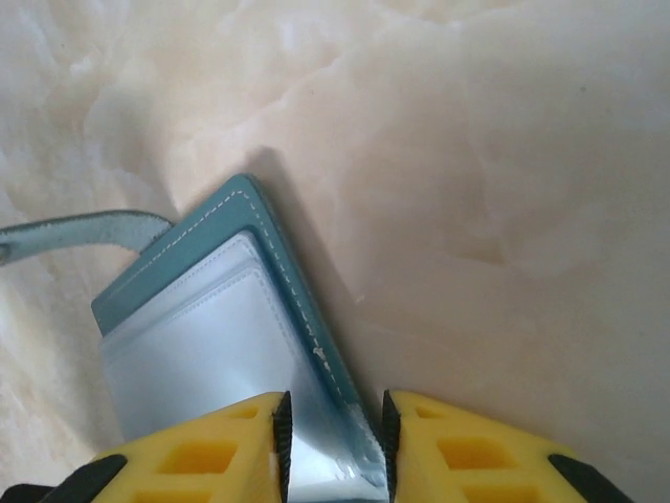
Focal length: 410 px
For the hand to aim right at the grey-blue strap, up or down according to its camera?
up
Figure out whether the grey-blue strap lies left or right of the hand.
left
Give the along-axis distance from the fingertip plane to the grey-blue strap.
51 millimeters
